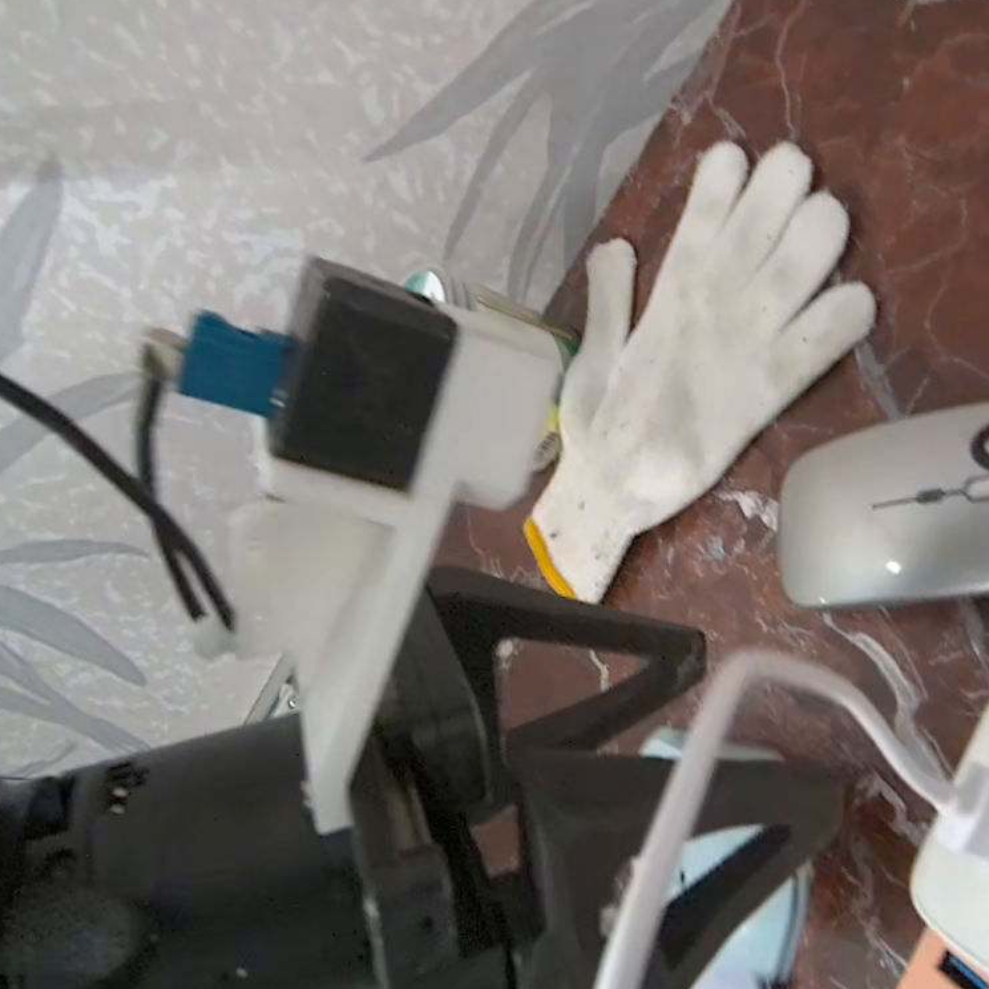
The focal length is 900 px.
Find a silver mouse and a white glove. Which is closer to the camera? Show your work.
Silver mouse: at (897, 520), depth ≈ 28.6 cm
White glove: at (746, 331), depth ≈ 38.2 cm
Comparison: 28.6 < 38.2
Answer: silver mouse
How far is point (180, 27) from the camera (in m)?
0.419
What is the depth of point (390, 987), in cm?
14.7
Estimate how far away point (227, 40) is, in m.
0.429
